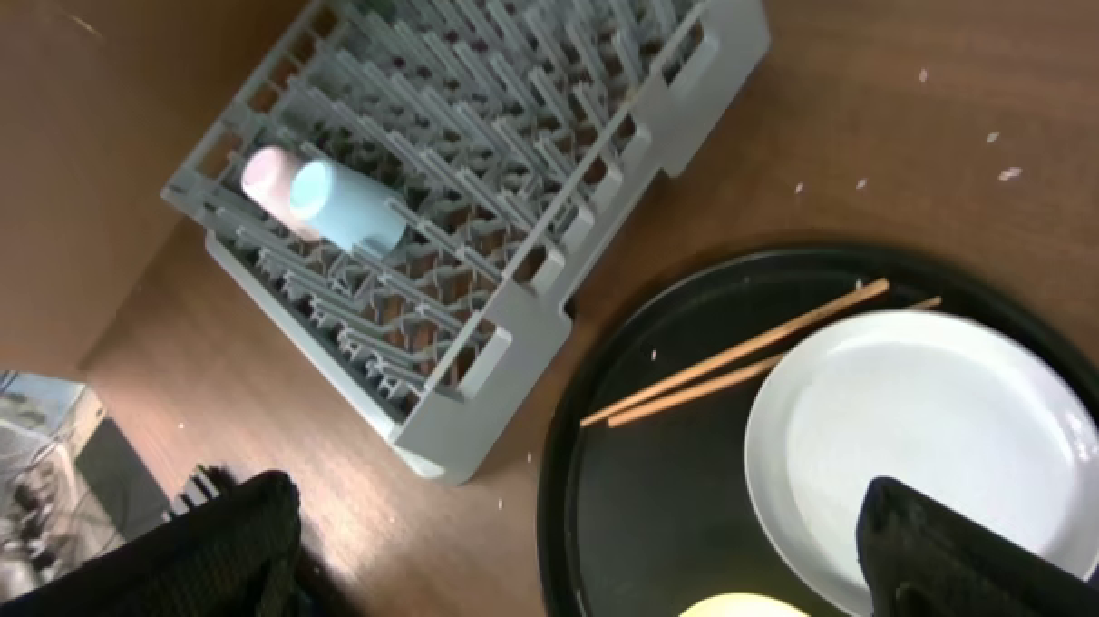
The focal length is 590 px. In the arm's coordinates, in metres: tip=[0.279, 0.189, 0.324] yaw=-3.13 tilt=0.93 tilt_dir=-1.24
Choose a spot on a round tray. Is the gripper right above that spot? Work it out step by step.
Round tray: pixel (650, 538)
Where the gripper would land: (778, 548)
Offset right in the picture ≈ -0.087 m
Offset up in the picture ≈ 0.007 m
Picture right, in the arm's axes = (cos(yaw), sin(yaw)) = (cos(-3.13), sin(-3.13)) = (-1.000, -0.012)
Picture up, in the arm's axes = (-sin(yaw), cos(yaw)) = (0.012, -1.000)
Move = offset right × picture right + offset up × picture up = -0.087 × (-1.000, -0.012) + 0.007 × (0.012, -1.000) = (0.087, -0.006) m
New position = tip + move = (0.279, 0.189) + (0.087, -0.006) = (0.366, 0.183) m
Distance to move = √(0.087² + (-0.006)²) = 0.087 m
Lined up (within 0.02 m)? 0.087 ≥ 0.02, so no
